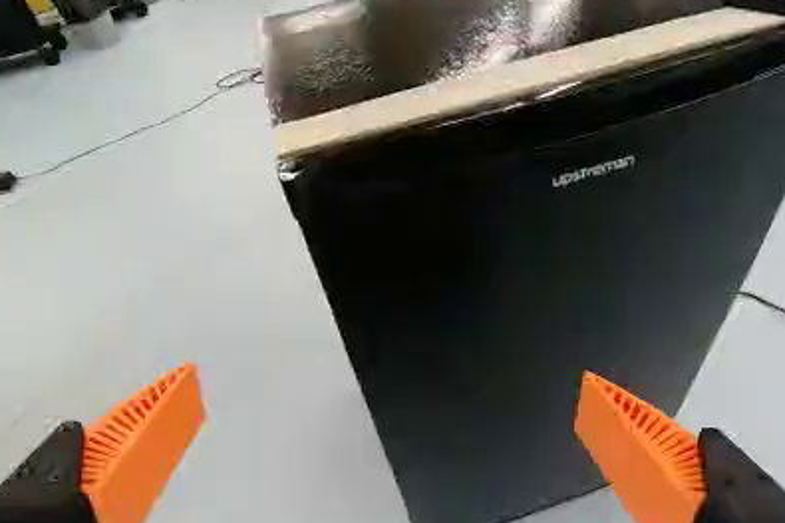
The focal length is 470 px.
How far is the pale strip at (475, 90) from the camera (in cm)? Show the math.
Actual size ≈ 42.2 cm
Opposite edges: (276, 143), (770, 14)
Size in the image = √((770 − 276)² + (143 − 14)²) = 511 px
Distance = focal length × actual size ÷ size in the image = 470 × 42.2 ÷ 511 = 38.8 cm
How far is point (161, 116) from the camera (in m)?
2.445
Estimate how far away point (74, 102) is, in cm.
279.4
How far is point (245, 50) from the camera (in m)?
3.023
